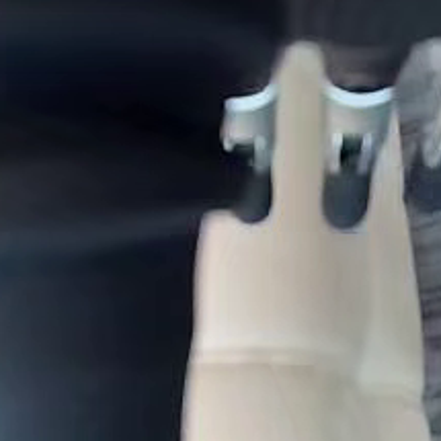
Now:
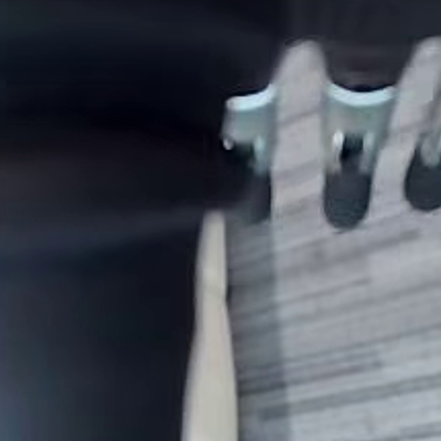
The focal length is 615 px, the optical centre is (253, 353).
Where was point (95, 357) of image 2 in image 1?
on the gripper
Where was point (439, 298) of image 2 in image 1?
out of view
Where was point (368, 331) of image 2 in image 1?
out of view
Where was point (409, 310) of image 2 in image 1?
out of view
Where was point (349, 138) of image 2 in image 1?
on the gripper
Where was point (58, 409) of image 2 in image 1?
on the gripper
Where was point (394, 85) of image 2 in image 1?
on the gripper
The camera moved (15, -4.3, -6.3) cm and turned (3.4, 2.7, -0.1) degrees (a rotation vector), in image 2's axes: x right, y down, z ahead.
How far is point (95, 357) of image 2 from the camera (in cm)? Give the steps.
Match in image 1: it moves with the camera, so can't triangulate
Depth ≈ 6.2 cm
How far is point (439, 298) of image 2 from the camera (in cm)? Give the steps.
Match in image 1: out of view, so can't triangulate
Depth ≈ 64.6 cm
